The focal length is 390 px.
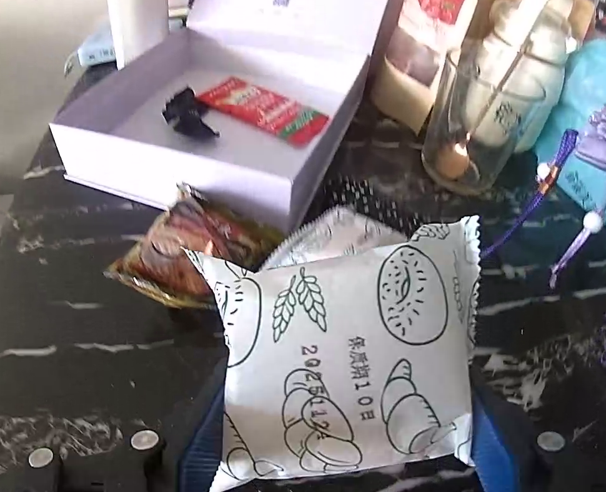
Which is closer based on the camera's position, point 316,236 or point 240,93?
point 316,236

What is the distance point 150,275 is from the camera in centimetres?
23.1

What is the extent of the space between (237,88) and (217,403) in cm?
41.3

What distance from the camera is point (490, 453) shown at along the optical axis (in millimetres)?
74

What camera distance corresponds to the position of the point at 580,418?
220 mm

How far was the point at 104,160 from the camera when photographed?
305mm

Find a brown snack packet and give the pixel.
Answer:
(179, 255)

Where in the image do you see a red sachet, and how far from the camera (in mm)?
(267, 108), 406 mm

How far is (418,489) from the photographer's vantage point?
195 mm

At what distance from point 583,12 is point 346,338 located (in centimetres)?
49.2

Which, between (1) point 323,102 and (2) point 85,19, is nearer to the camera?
(1) point 323,102

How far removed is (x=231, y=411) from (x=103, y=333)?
7.85 inches

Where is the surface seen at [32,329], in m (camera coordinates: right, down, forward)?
(-0.217, 0.062, 0.244)

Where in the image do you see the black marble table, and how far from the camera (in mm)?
[73,324], 251 mm

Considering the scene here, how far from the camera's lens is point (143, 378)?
232 mm

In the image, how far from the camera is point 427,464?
206 millimetres

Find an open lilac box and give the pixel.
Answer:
(204, 155)

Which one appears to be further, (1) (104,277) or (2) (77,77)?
(2) (77,77)

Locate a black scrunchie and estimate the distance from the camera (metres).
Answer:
[188,112], 0.384 metres

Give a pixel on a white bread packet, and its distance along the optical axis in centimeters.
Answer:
(354, 355), 9.5 centimeters

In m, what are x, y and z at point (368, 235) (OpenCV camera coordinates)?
(0.045, -0.007, 0.262)

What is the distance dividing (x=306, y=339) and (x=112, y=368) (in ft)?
0.657

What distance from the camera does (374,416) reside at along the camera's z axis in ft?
0.300
